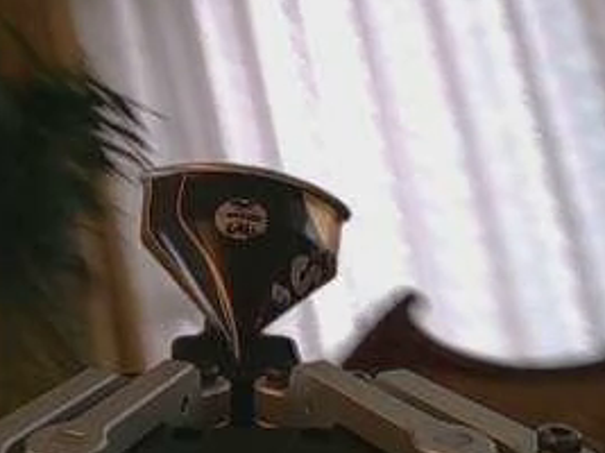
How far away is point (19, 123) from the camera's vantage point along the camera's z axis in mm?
1967

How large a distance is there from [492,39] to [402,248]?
0.60 metres

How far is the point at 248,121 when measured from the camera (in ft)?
8.74

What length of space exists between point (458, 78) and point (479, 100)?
82mm

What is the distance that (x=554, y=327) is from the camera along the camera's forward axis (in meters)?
2.30

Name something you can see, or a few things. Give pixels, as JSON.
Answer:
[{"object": "wrapper", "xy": [241, 238]}]

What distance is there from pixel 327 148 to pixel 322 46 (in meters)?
0.29

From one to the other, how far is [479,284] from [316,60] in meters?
0.77

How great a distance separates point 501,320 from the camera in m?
2.36

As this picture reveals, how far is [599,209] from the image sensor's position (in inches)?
88.16

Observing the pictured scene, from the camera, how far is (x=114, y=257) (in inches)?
111.38

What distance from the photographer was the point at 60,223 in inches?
85.50

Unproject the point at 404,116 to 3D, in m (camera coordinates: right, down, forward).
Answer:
(0.271, -0.304, 2.444)

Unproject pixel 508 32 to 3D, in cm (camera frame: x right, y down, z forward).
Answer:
(52.1, -50.1, 230.9)

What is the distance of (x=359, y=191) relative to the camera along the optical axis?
2.49 m
